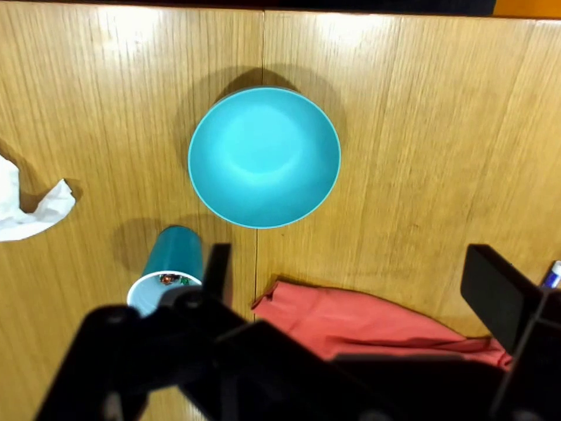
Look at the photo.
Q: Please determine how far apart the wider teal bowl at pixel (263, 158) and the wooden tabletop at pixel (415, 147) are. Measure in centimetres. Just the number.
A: 20.7
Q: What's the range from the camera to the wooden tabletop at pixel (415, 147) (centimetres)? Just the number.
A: 58.6
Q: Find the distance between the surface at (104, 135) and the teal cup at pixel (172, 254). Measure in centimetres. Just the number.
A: 17.0
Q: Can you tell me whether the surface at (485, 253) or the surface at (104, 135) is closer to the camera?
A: surface at (485, 253)
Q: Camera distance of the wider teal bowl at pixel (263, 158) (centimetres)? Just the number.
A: 55.7
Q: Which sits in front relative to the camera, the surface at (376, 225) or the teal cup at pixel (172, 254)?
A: teal cup at pixel (172, 254)
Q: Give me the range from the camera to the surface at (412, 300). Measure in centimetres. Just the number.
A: 74.3
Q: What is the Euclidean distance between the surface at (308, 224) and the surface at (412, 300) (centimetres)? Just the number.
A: 25.3
